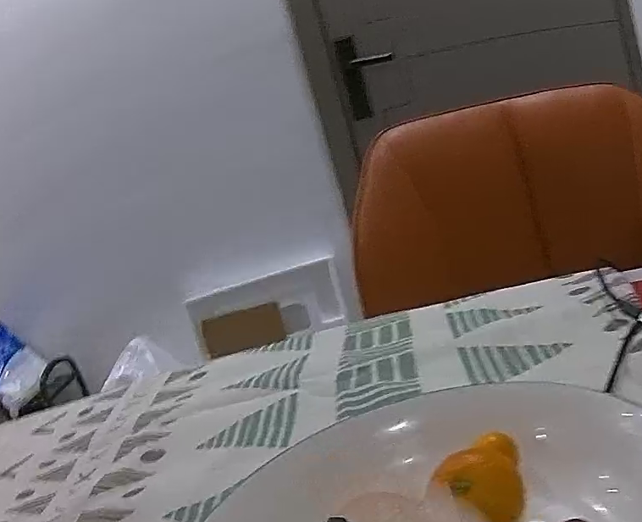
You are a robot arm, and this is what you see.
Query: How far into the scene is point 326,297, counting from the camera? In cm, please.
Result: It's about 182.4 cm away.
Query: What's the distance between point 326,297 and point 480,212? In cm, please.
Result: I'd say 107.9 cm.
Query: How much further from the camera does point 526,174 appear to be than point 4,478? In cm, please.
Result: 29.7 cm behind.
Query: Point 215,121 closer than 100 cm to the lens? True or false?
Result: false
Query: Which one is closer up, point 235,263 or point 483,197?
Result: I'd say point 483,197.
